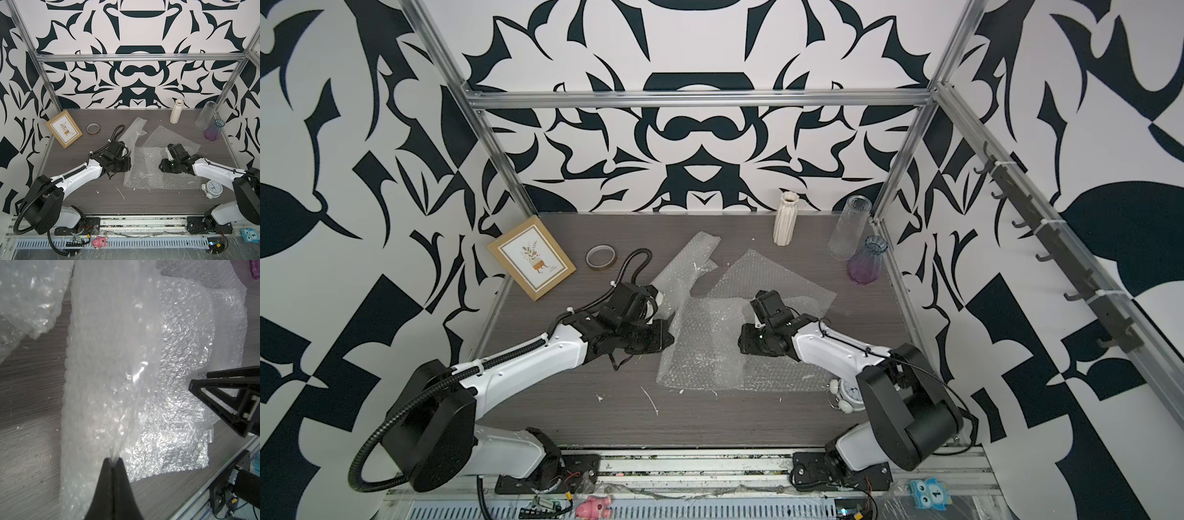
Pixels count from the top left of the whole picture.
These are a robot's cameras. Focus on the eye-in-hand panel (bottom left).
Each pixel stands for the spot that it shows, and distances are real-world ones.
the spot at pixel (42, 415) ↔ the spot at pixel (50, 308) distance	94 mm
the spot at pixel (42, 415) depth (from camera)	133 mm
depth excess of the spot at pixel (199, 465) over the spot at pixel (28, 304)	247 mm
camera range to the spot at pixel (50, 308)	83 mm
viewer distance to the spot at pixel (46, 317)	84 mm
viewer distance to the spot at pixel (191, 500)	317 mm
